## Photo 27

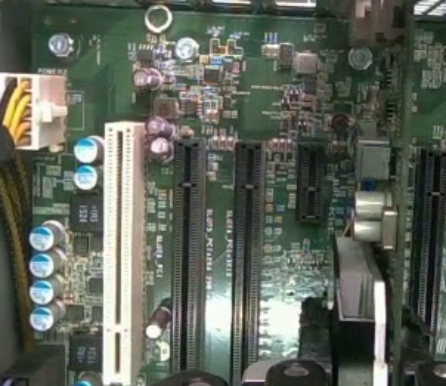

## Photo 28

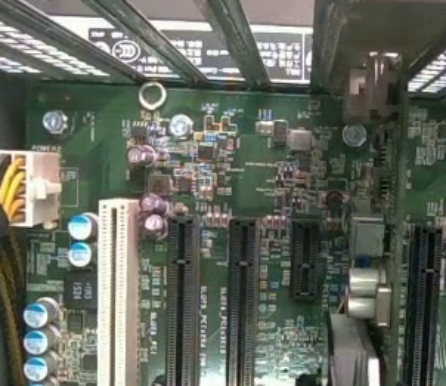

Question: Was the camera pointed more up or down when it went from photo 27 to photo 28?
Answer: up

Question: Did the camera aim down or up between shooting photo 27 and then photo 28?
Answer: up

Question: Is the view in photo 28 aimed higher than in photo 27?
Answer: yes

